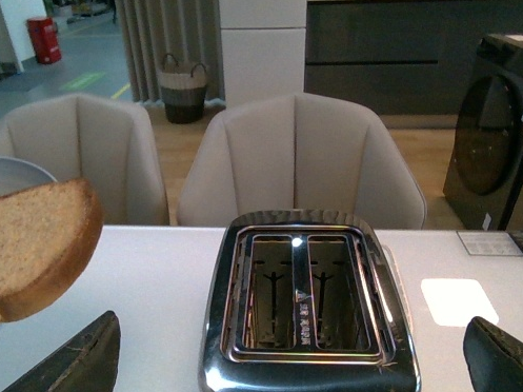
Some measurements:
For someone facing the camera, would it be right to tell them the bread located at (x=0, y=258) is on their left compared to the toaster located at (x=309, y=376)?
no

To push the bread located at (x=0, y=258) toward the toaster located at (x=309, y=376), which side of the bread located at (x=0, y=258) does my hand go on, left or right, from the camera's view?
left

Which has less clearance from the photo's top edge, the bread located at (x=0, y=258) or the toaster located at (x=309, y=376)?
the bread

